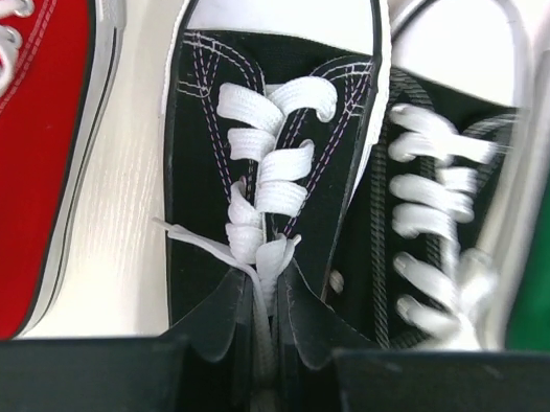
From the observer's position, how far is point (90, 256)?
22.6 centimetres

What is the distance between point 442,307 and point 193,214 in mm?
105

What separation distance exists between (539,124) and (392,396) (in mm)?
232

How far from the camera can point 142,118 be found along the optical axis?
221 millimetres

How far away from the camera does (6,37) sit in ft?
0.540

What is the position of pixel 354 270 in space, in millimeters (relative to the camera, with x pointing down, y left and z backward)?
(29, -36, -183)

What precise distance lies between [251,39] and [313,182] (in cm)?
5.2

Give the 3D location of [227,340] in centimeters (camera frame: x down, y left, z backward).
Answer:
(2.5, 0.9, -7.5)

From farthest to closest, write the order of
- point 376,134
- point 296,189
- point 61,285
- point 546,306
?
point 61,285 > point 546,306 > point 376,134 > point 296,189

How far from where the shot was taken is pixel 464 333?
0.532 feet

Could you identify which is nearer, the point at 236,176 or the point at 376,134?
the point at 236,176

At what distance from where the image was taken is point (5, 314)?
7.30 inches

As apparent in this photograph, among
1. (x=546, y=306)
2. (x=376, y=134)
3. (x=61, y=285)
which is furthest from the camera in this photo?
(x=61, y=285)

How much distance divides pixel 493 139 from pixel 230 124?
0.433 ft

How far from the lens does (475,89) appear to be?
190 mm

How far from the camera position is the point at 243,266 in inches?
4.84

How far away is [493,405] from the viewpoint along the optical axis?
30mm

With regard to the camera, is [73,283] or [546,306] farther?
[73,283]

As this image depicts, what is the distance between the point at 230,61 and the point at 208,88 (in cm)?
1.1

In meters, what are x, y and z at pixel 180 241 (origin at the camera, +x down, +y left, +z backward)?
(0.013, 0.034, -0.145)

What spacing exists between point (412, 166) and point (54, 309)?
8.10 inches

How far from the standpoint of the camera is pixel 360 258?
18.2 cm

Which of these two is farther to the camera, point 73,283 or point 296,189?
point 73,283
